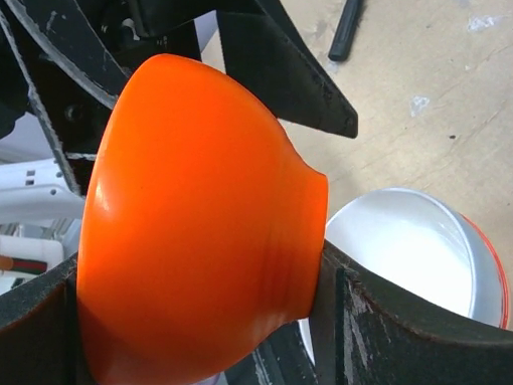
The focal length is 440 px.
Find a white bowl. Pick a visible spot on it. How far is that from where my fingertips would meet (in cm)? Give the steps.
Where the fingertips would meet: at (208, 241), depth ≈ 15.0 cm
White bowl: at (395, 229), depth ≈ 27.3 cm
Ahead = object depth - fingertip depth = 27.3 - 15.0 = 12.3 cm
Right of the fingertips ≈ 11.6 cm
Down from the fingertips ≈ 0.5 cm
Distance = √(ahead² + right² + down²) = √(12.3² + 11.6² + 0.5²) = 16.9 cm
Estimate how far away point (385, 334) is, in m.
0.077
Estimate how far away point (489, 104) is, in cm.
30.0
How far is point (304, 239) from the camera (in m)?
0.120
